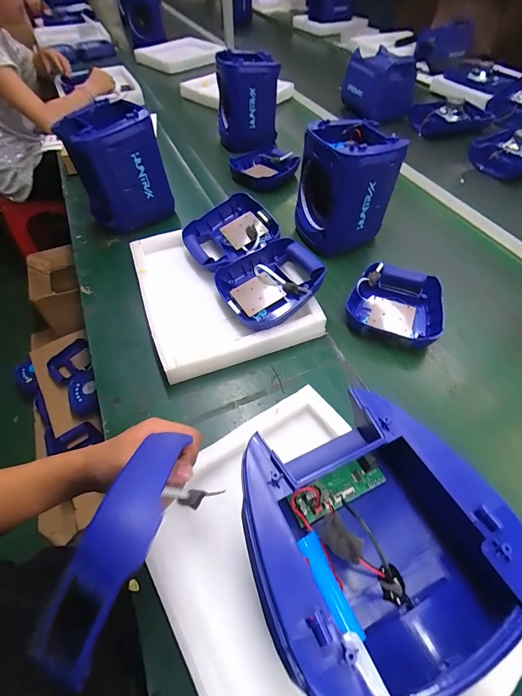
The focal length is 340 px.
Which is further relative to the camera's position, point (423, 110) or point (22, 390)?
point (22, 390)

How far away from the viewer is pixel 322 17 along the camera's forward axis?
83.48 inches

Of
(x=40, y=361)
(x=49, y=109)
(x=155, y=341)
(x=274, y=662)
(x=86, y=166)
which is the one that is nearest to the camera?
(x=274, y=662)

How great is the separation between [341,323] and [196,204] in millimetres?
623

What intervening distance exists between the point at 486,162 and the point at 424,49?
1.138 meters

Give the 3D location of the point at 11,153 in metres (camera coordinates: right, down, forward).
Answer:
(-0.956, -0.747, 1.292)

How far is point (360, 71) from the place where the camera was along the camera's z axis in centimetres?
121.3

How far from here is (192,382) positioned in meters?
0.560

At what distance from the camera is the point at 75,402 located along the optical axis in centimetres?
121.0

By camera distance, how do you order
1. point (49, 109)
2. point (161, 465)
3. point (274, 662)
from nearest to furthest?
point (161, 465) → point (274, 662) → point (49, 109)

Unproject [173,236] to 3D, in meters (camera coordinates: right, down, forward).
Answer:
(-0.191, -0.243, 0.736)

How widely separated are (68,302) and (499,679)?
1.617 metres

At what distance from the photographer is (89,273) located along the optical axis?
2.447ft

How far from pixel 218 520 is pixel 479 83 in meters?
1.781

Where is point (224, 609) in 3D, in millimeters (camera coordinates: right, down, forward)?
(-39, 279, 360)

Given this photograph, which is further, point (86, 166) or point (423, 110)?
point (423, 110)

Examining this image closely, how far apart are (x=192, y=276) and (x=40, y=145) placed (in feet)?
3.602

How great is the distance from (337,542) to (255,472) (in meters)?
0.071

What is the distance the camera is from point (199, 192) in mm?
986

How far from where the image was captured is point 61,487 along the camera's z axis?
1.217 feet

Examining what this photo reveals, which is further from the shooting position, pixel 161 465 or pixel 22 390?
pixel 22 390

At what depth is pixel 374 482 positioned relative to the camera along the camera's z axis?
27.7cm

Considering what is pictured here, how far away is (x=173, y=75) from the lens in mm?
1599
